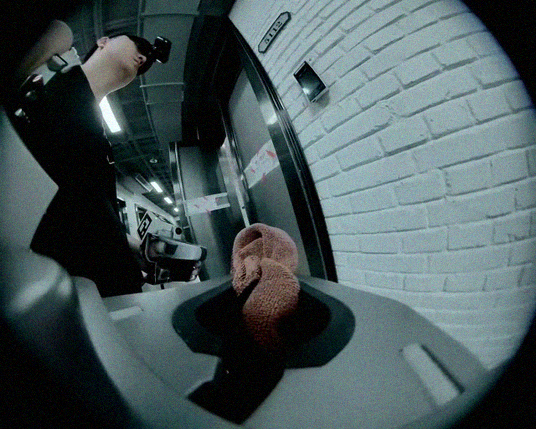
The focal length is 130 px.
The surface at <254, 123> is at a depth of 97.8 centimetres.
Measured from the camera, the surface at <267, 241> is 10.9 centimetres away.
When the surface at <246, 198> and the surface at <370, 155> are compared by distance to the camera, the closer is the surface at <370, 155>.
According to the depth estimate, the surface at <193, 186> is 200.0 centimetres from the camera.
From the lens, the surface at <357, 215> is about 32.7 centimetres away.
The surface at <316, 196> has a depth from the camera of 42.0 centimetres.
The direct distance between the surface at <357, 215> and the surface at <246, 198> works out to 114.5 centimetres.
